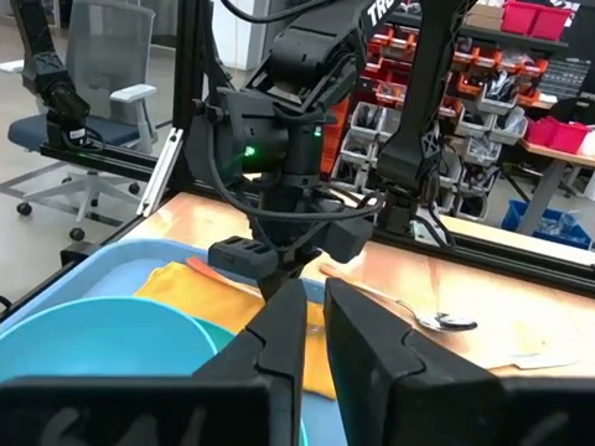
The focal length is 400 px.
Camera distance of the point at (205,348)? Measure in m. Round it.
roughly 0.27m
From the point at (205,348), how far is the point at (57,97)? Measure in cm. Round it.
roughly 59cm
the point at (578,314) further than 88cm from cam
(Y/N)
N
